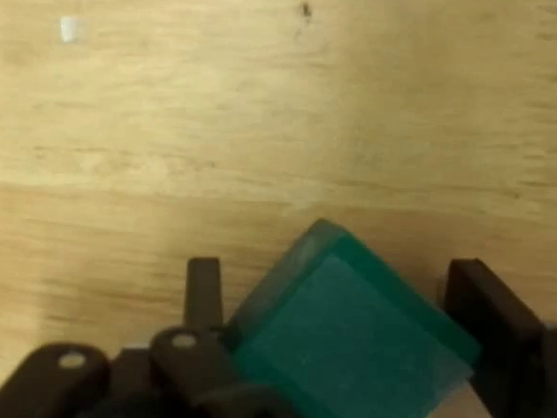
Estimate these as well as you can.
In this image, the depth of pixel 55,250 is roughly 16.7 centimetres.
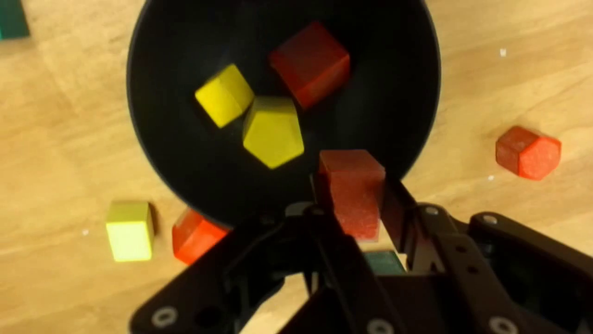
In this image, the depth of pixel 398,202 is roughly 14.2 centimetres.
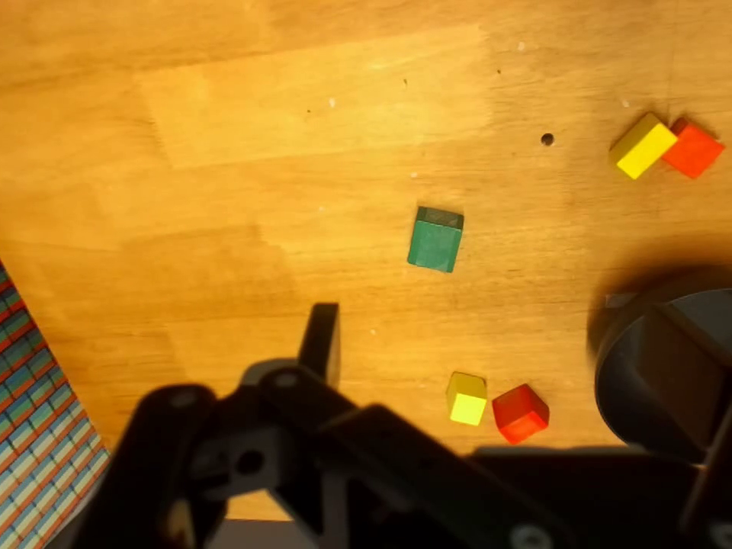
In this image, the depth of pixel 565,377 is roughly 50.5 centimetres.
